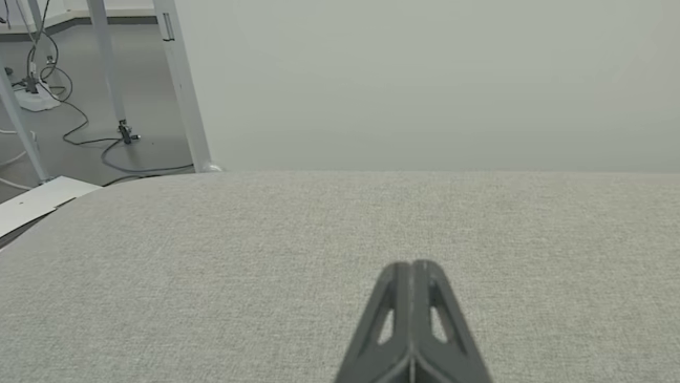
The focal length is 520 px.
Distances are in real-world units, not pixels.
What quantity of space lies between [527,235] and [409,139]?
0.962 ft

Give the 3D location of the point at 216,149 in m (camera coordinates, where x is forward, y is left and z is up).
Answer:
(0.653, 0.149, 0.050)

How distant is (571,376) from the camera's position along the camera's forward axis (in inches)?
8.93

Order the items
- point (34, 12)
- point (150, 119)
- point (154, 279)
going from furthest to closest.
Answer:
point (34, 12), point (150, 119), point (154, 279)

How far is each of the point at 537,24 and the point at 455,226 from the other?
0.989 feet

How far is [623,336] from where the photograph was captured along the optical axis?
0.246m

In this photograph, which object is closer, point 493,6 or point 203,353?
point 203,353

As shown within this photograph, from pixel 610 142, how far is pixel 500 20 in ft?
0.645

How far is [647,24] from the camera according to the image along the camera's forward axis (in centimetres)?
52.4

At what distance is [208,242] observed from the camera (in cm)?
36.4

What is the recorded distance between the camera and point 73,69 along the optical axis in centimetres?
216.2

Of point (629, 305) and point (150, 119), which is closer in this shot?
point (629, 305)

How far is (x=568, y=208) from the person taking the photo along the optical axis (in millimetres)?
363

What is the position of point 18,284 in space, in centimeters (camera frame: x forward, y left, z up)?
(34.6, 20.9, -6.1)

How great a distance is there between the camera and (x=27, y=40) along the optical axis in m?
2.475

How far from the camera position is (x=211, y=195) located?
1.402 ft

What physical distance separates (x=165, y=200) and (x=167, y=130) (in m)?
1.201

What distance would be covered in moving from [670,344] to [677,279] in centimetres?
6.1

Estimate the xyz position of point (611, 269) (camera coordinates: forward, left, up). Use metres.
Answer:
(0.295, -0.166, -0.047)

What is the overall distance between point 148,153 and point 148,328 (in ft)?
4.046

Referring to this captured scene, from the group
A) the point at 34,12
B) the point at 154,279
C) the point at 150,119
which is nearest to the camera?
the point at 154,279

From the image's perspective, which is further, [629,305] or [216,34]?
[216,34]

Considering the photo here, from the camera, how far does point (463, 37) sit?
55.0 centimetres
